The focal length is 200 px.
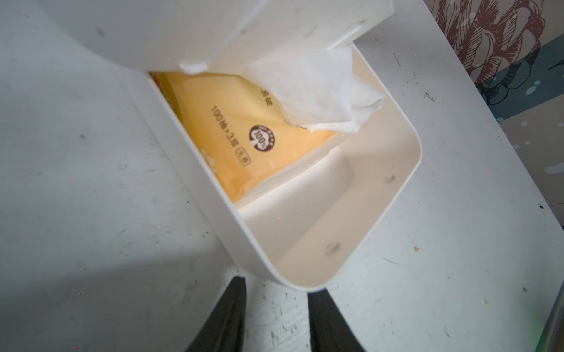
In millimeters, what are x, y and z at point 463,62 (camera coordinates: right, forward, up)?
(420, 447, 232)

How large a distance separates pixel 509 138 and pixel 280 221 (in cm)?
56.5

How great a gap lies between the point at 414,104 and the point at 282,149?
0.257m

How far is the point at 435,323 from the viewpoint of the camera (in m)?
0.161

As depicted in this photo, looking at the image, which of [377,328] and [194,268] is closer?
[194,268]

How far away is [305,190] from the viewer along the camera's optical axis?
6.00 inches

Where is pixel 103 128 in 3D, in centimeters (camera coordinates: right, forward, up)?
(-9.9, 11.2, 2.3)

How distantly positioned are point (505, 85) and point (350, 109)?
0.549 m

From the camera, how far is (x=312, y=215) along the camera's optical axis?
0.148 metres

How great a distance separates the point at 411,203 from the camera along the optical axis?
0.197 m

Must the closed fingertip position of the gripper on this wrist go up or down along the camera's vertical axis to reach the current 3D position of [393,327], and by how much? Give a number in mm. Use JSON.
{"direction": "down", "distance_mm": 56}

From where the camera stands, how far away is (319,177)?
0.529ft

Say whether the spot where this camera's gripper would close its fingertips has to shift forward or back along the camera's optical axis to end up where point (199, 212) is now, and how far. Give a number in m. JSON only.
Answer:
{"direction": "forward", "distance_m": 0.023}

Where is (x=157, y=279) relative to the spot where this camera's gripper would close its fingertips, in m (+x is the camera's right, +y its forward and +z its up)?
(-0.062, 0.005, -0.001)

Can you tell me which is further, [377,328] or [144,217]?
[377,328]

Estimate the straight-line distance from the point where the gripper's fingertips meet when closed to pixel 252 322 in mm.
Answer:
36

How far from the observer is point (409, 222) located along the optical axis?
0.614 ft

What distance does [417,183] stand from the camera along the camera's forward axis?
0.212m

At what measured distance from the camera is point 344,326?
2.55 inches

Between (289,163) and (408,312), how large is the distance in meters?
0.155

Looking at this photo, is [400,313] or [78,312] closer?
[78,312]

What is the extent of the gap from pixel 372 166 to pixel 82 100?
19.6cm

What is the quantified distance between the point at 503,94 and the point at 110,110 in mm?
644

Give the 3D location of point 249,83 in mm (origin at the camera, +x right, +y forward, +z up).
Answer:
(-14, 96, 40)

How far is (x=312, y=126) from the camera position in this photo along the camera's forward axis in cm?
9.9
